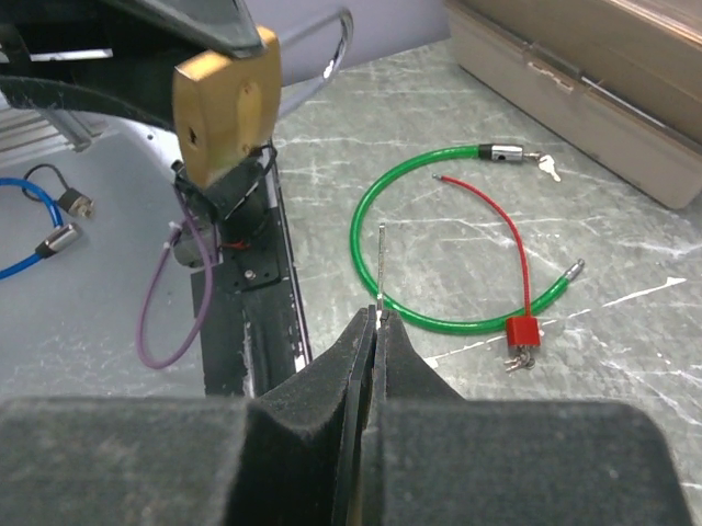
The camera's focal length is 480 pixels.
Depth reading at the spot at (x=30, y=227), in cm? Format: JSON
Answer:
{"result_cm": 74}
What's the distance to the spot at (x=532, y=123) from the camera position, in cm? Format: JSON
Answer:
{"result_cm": 65}
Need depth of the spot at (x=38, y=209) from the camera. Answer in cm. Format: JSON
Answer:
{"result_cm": 75}
